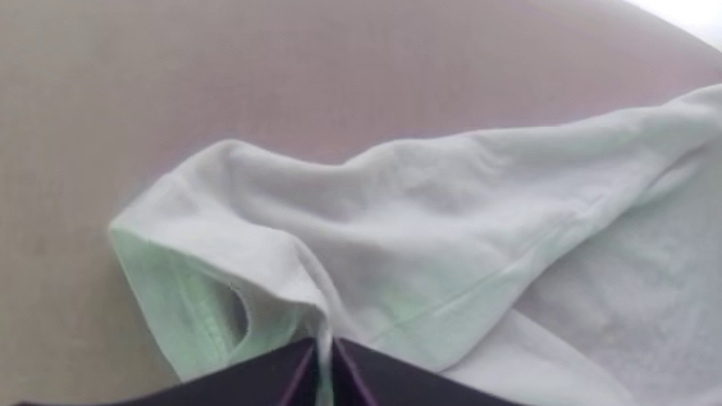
Estimate the extra distance from the camera to the spot at [321, 177] compared with the spot at [225, 311]. Use inches. Tell me briefly.

The spot at [321, 177] is 1.0 inches farther back.

Depth of the spot at [584, 22] from the viewer? Use inches. Tell me briefly.

The camera is 9.8 inches from the spot at [584, 22].

From the camera, how far is the spot at [330, 186]? Use inches. Tell me briefly.

The depth is 5.7 inches.

How far does the spot at [575, 342] lie from the point of view of this shot? Use inches. Tell me briefly.

About 6.6 inches from the camera.

What's the 3D distance the spot at [59, 12] to the spot at [141, 150]? Use inches. Tell me briefly.

2.8 inches

Quick check: how far is the spot at [330, 186] from the spot at [584, 22]? Use inches. Tell me briefly.

approx 8.8 inches

The spot at [141, 150] is less than 10 inches from camera, true?

yes

Give me the range from the camera to the spot at [59, 12]. Use inches. Tell me briefly.

Its depth is about 5.0 inches.

